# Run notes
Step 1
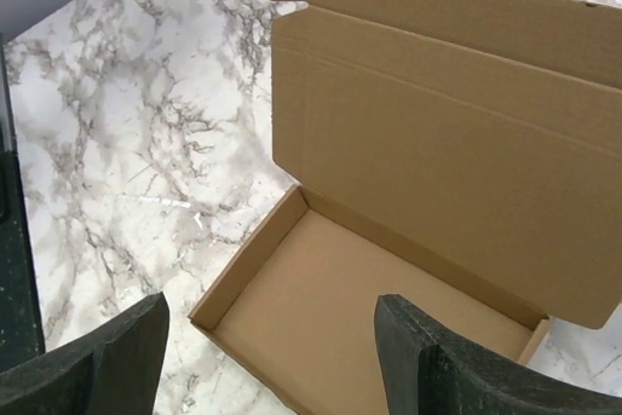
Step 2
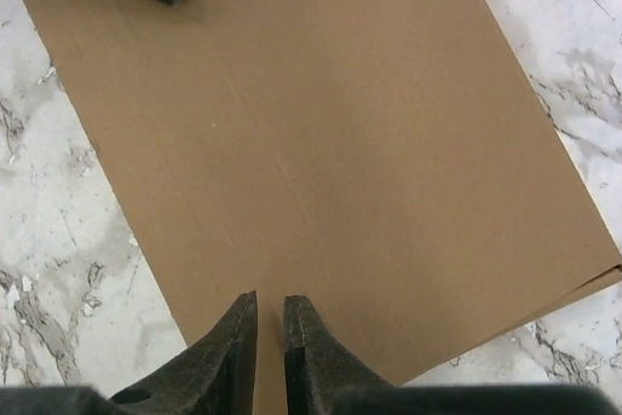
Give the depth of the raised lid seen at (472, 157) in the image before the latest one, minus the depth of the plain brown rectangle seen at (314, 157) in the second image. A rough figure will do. 8 cm.
